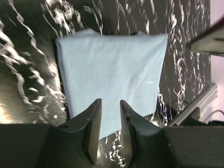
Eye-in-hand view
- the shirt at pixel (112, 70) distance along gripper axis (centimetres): 13.3
